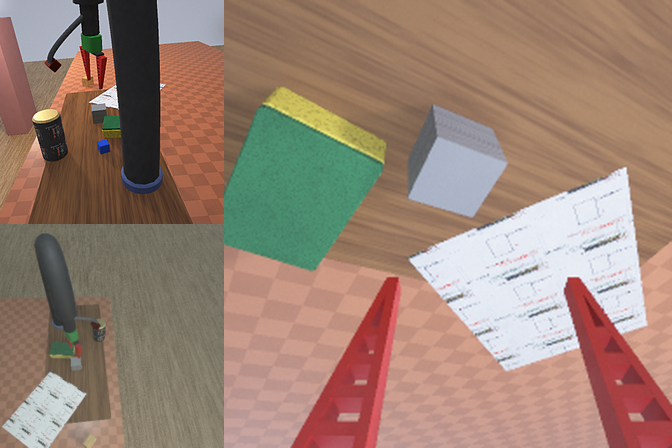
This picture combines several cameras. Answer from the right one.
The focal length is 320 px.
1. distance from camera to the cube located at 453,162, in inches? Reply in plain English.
The cube located at 453,162 is at a depth of 7.4 inches.
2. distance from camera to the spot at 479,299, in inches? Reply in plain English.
The spot at 479,299 is at a depth of 14.6 inches.
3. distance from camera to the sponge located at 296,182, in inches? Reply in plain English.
The sponge located at 296,182 is at a depth of 8.0 inches.
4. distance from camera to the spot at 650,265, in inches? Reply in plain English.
The spot at 650,265 is at a depth of 14.2 inches.
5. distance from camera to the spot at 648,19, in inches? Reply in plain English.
The spot at 648,19 is at a depth of 7.2 inches.
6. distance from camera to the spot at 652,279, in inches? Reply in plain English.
The spot at 652,279 is at a depth of 15.0 inches.
